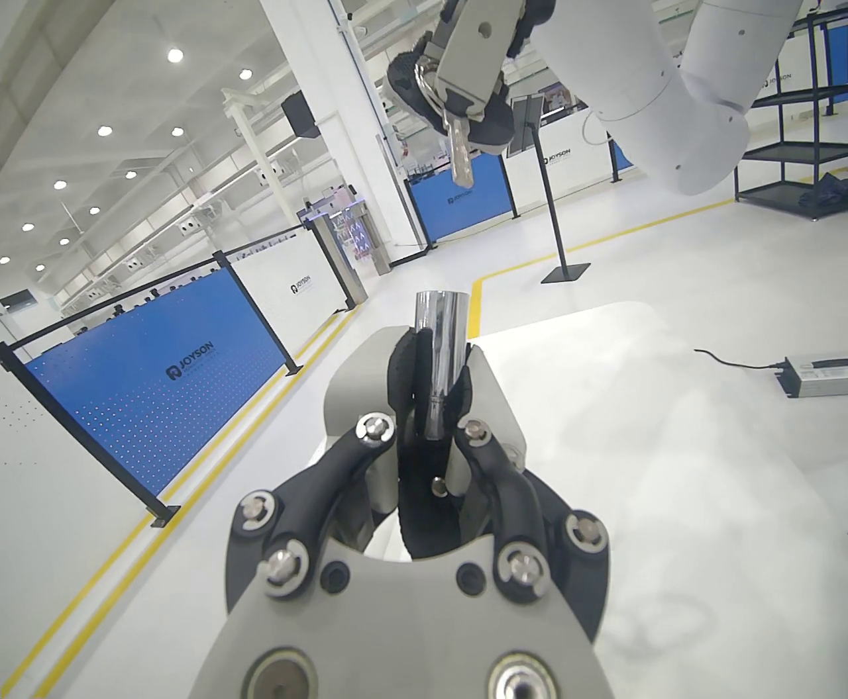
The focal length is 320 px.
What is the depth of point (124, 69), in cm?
358.5
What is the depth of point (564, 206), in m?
4.227
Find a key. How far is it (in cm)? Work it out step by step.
Position in the image: (458, 127)
Opposite edges: (455, 115), (466, 188)
Apparent size = √((466 - 455)² + (188 - 115)²) = 74 px
Real size ≈ 2.8 cm
Distance from the camera = focal length · real size / apparent size = 320 · 2.8 / 74 = 12.1 cm
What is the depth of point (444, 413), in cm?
10.2
